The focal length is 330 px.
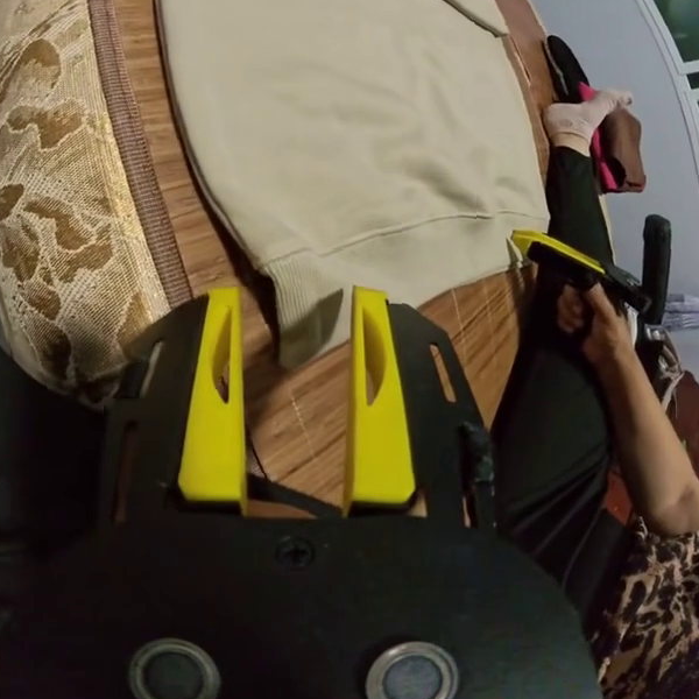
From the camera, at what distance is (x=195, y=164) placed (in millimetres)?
143

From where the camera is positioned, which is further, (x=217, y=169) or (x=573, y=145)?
(x=573, y=145)

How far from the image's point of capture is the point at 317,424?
22.4 cm

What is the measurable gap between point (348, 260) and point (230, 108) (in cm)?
12.6

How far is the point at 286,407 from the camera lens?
0.674ft

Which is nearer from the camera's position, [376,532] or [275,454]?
[376,532]

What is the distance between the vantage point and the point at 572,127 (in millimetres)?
529

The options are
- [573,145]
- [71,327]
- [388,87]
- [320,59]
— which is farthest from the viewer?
[573,145]

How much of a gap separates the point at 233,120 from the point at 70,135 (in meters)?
0.096

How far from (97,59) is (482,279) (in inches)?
15.71

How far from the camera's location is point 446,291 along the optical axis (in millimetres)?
310

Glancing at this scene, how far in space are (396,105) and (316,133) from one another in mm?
108

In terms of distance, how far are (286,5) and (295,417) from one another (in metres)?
0.307

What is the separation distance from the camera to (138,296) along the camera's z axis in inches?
5.71

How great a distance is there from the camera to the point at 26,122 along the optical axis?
91 millimetres

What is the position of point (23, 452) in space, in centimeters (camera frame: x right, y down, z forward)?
(-16.5, 6.4, 11.4)

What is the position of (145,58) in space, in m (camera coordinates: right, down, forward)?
(-0.113, -0.165, 0.114)

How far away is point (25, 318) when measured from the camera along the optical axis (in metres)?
0.129

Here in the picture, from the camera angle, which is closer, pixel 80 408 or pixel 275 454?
pixel 80 408

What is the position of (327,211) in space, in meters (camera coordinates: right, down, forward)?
(-0.013, -0.092, 0.208)

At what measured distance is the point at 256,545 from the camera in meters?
0.051

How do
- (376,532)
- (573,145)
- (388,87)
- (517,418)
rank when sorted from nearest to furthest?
(376,532) < (388,87) < (517,418) < (573,145)

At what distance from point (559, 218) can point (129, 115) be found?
0.642 metres
